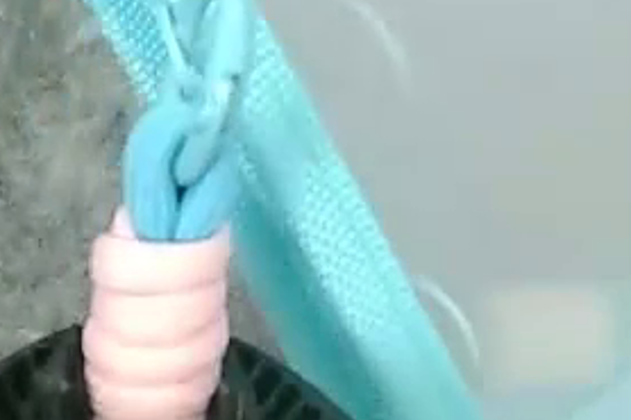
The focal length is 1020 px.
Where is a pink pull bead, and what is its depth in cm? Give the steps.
Position in the image: (155, 337)
Endpoints: (84, 359), (219, 374)
Apparent size = √((219 − 84)² + (374 − 359)²) = 136 px
Real size ≈ 1.7 cm
Distance from the camera = focal length × real size / apparent size = 1020 × 1.7 / 136 = 12.8 cm
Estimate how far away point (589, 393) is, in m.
0.215
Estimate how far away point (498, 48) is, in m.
0.204
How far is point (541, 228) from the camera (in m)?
0.210
